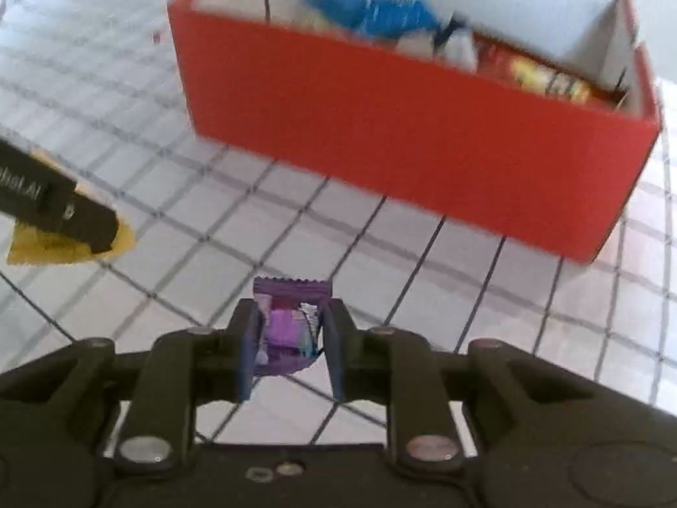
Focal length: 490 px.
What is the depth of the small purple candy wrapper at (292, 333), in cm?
14.9
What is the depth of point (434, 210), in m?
0.281
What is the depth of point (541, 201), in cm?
23.2
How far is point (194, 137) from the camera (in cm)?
34.8
